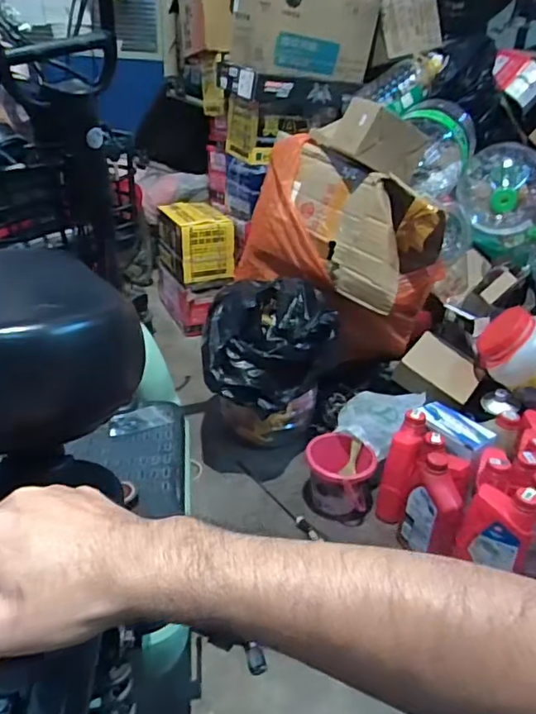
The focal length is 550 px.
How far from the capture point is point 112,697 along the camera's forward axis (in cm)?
42.7

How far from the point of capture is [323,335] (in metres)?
1.329

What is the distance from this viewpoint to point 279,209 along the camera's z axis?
149.9 cm

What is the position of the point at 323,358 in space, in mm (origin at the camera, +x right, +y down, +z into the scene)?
(133, 3, 1303)

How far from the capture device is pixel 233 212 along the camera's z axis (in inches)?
82.57

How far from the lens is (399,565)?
10.09 inches

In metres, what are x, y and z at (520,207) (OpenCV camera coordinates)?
(0.878, -0.519, 1.896)

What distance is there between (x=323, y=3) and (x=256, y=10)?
0.215 meters

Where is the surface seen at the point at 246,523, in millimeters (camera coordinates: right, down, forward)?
(-46, 361, 1183)

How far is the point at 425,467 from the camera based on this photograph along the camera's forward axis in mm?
1058

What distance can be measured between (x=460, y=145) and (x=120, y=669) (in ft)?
5.570

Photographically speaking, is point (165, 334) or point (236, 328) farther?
point (165, 334)

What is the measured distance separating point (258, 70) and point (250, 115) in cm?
15.8

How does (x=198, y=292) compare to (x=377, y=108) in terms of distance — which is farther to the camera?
(x=198, y=292)

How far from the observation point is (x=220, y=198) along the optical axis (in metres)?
2.353

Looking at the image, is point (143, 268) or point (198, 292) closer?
point (198, 292)

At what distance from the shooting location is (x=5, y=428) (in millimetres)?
385

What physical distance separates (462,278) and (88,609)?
1.572m

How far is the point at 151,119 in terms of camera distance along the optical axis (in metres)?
2.431

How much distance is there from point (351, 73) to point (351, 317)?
3.482ft

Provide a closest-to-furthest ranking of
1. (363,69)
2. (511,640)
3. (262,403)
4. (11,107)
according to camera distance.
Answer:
(511,640), (11,107), (262,403), (363,69)

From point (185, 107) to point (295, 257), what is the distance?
4.263 feet

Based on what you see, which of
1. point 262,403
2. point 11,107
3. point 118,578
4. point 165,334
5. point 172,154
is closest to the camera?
point 118,578
